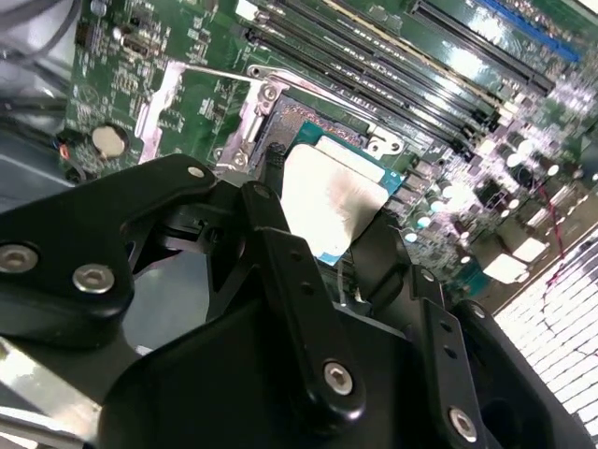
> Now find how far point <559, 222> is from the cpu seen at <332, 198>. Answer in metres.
roughly 0.176 metres
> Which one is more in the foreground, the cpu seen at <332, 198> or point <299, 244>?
point <299, 244>
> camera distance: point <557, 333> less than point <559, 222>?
no
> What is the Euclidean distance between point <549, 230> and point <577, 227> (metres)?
roughly 0.017 metres
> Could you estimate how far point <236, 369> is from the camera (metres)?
roughly 0.062 metres
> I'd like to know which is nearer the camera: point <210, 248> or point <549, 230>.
point <210, 248>
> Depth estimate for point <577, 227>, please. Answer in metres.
roughly 0.220 metres
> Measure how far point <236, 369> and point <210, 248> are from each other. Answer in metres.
roughly 0.051 metres
